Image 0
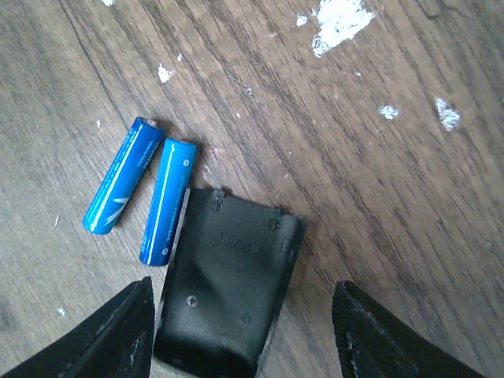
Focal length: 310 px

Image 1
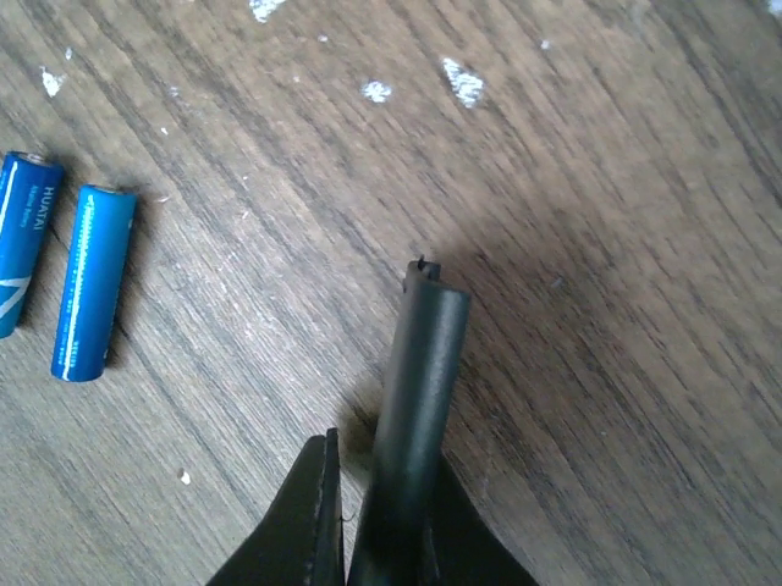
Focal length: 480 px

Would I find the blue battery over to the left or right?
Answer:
left
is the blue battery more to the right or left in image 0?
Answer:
left
